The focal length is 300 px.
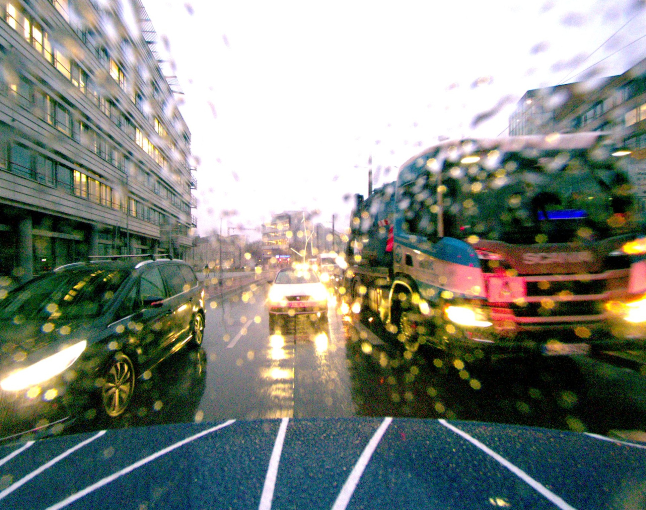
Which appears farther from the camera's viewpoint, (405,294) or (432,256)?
(405,294)

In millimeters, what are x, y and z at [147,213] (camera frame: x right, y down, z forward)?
(-17023, -4000, 27723)

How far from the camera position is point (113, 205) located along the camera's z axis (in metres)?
20.8

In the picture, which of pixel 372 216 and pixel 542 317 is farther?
pixel 372 216

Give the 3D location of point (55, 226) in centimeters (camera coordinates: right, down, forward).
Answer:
(-1596, -172, 1639)

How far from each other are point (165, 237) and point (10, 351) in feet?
82.9

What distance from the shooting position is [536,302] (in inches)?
142

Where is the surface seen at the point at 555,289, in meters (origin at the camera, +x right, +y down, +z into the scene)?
(2.45, 0.38, 3.59)

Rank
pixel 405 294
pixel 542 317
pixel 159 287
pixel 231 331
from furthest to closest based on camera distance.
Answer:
pixel 231 331 > pixel 405 294 > pixel 159 287 > pixel 542 317

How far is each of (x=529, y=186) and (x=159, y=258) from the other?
3620 cm

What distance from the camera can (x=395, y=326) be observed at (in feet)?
18.2

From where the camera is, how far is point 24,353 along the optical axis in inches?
95.2

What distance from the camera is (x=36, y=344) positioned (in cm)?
257

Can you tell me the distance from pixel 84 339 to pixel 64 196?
1804cm

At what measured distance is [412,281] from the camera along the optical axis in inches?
183

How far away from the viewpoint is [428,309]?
417 cm

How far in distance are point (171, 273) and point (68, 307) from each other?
1582mm

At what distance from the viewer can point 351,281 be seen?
930 cm

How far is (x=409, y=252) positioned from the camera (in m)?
4.74

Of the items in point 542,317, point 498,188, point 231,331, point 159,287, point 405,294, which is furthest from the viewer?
point 231,331

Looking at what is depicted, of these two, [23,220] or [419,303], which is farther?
[23,220]

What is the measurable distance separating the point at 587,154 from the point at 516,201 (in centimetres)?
145

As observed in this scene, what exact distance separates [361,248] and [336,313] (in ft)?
7.81
